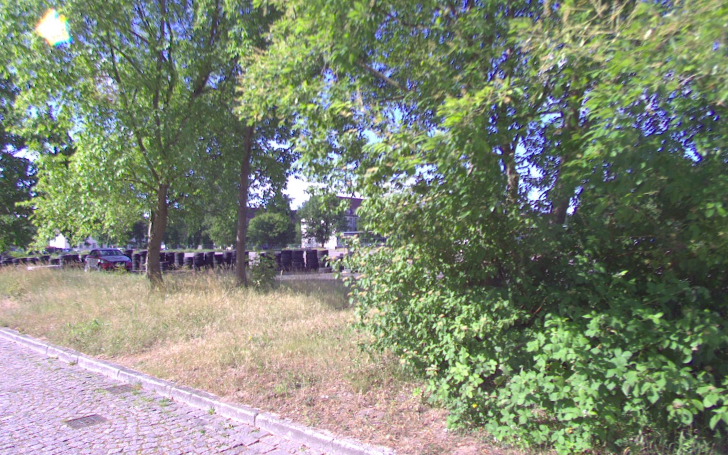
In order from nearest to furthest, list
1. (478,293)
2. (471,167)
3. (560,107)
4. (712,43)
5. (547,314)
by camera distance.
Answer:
(712,43), (560,107), (471,167), (547,314), (478,293)

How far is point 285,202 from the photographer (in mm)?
12495

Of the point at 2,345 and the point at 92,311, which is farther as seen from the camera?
the point at 92,311

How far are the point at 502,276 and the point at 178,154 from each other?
281 inches

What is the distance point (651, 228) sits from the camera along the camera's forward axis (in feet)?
13.6

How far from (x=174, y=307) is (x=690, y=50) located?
8665 millimetres

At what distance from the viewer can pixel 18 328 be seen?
27.4ft

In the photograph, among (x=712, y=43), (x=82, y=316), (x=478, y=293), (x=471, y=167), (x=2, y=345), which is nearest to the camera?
(x=712, y=43)

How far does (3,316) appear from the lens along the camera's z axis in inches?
343

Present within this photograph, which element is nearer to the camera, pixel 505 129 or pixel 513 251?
pixel 505 129

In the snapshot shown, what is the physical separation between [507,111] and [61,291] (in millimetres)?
13315

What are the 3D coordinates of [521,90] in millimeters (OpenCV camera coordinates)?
(768, -654, 2499)

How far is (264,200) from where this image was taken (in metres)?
13.3

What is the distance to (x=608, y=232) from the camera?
13.9 feet

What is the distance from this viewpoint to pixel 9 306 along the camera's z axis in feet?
34.7

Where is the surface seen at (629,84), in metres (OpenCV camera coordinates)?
(1.37, -0.72, 2.68)

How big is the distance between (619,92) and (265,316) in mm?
6283

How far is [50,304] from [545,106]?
10.3 m

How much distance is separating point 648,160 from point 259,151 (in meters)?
8.48

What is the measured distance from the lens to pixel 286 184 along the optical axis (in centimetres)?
1119

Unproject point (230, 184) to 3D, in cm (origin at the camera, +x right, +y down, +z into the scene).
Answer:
(-400, -124, 1426)

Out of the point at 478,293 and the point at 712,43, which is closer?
the point at 712,43

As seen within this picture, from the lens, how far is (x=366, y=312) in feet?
24.1
